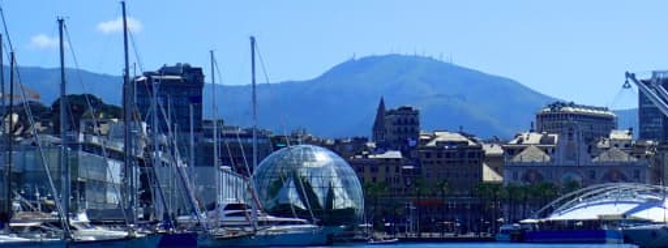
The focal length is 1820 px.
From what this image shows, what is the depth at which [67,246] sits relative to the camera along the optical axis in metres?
77.9

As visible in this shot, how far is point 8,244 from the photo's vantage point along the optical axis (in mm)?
73985

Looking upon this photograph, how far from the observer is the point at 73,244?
79.9 metres

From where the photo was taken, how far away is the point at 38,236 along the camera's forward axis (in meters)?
76.5
